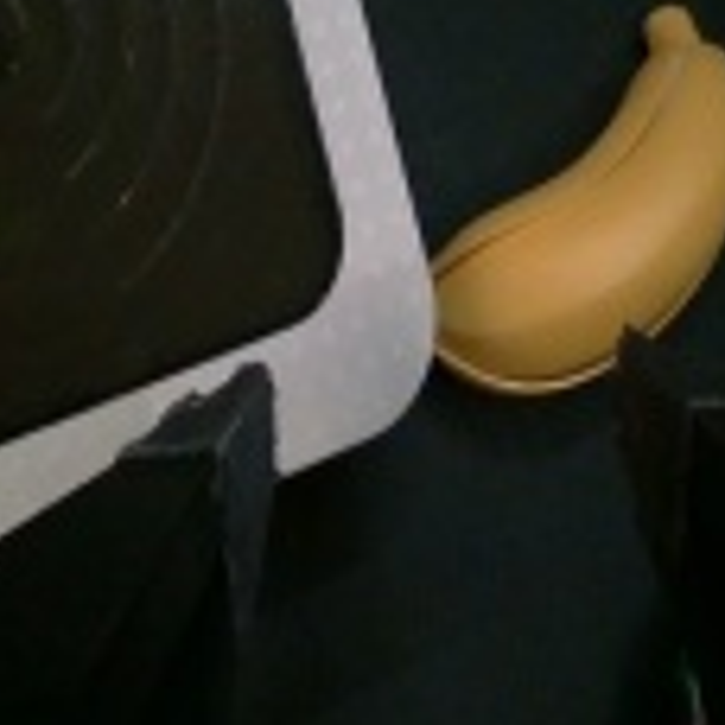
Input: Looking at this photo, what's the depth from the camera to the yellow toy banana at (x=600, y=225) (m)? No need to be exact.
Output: 0.21
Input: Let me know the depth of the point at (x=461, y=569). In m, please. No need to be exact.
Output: 0.22
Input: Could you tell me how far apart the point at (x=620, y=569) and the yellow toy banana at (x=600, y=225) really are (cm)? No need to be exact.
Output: 6
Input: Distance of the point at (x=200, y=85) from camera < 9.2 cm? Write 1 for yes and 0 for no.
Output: 0
